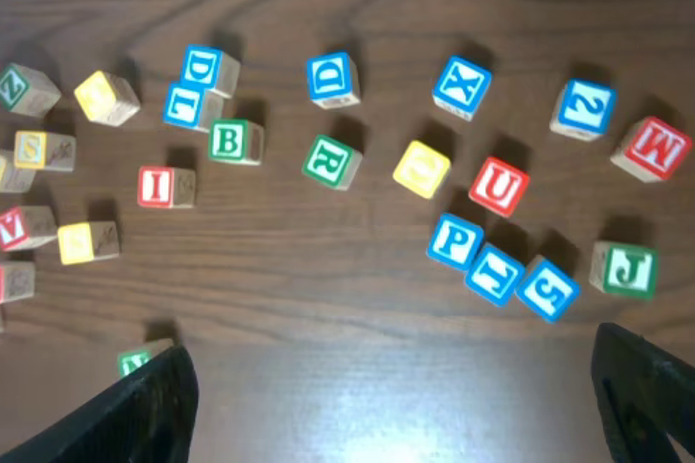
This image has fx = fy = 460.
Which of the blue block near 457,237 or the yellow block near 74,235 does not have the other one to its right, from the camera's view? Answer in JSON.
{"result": "the blue block"}
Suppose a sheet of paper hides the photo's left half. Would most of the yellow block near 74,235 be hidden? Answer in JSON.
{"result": "yes"}
